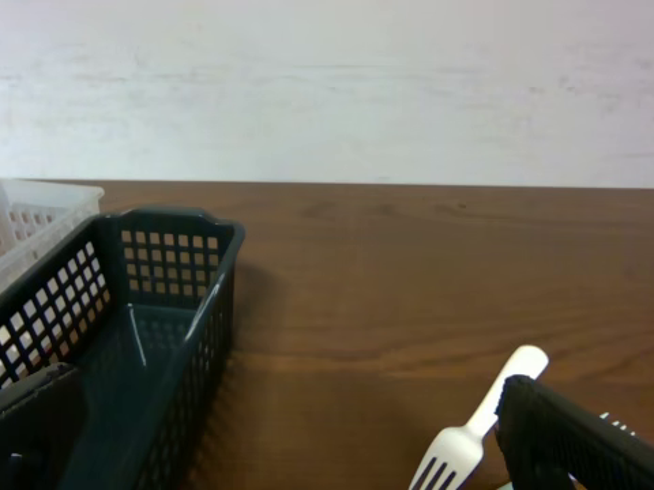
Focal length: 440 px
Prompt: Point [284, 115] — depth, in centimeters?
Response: approx. 55.4 centimeters

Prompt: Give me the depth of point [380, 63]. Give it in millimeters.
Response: approx. 528 millimeters

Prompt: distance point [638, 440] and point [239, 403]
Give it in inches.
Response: approx. 10.3 inches

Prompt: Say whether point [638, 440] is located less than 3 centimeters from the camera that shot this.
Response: nope

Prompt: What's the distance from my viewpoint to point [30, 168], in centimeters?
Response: approx. 57.8 centimeters

